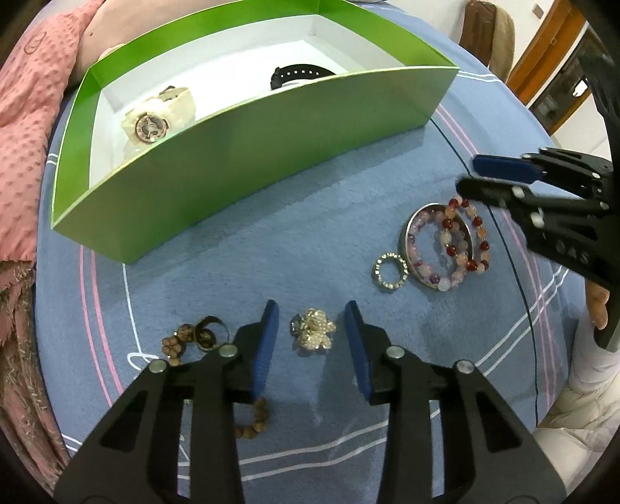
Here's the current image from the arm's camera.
distance camera point <191, 150>
[centimeters] Answer in JSON.
=> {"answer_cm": 8.6}
Work out how far point <156, 334> is from the camera's viewpoint. [centimeters] Answer in JSON.
=> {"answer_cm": 11.7}
Is point <359, 286> nearer to the camera than point <415, 365>, or the other way round? Answer in JSON.
=> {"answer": "point <415, 365>"}
Compute the depth of point <384, 146> in camera coordinates. [centimeters] Answer in JSON.
=> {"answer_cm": 17.1}
Point <156, 334> to point <359, 286>, how far, in centimeters? Answer in JSON.
=> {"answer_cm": 12.7}
Depth of point <122, 162> from the viewer, in centimeters? Answer in JSON.
=> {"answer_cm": 14.8}
Say how far point <191, 150> is from point <122, 162>. [centimeters] Answer in JSON.
=> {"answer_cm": 13.0}
